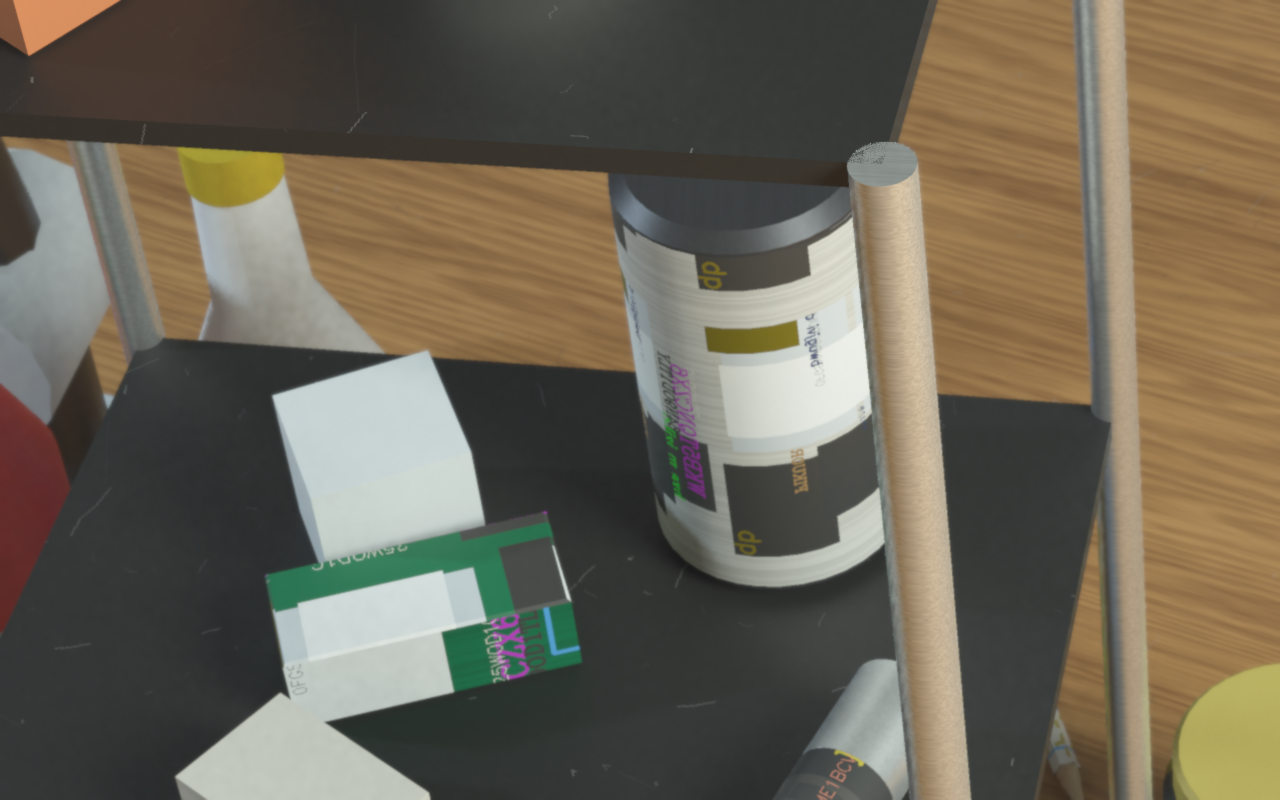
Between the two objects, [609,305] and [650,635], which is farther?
[609,305]

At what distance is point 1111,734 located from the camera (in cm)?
112.9

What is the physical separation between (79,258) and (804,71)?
2.297ft

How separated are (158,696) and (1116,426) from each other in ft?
0.867

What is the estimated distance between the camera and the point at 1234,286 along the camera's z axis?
1503 mm

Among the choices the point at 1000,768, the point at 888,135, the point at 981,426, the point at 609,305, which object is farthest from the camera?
the point at 609,305

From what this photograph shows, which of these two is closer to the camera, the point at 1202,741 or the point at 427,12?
the point at 427,12

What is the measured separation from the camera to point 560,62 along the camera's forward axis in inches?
28.58

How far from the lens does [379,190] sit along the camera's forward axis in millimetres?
1606

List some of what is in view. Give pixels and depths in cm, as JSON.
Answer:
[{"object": "box", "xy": [424, 618], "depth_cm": 98.3}]

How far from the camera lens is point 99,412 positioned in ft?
4.661

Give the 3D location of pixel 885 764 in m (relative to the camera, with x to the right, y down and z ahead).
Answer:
(0.059, 0.087, 0.932)

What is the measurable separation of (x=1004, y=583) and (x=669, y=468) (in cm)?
9.2

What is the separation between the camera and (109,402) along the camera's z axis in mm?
1474

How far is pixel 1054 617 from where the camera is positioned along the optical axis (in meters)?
0.991

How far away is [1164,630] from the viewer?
4.506ft

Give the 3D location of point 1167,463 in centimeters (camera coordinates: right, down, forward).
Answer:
(19.5, 2.3, 143.5)

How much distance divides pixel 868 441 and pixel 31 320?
1.491 ft
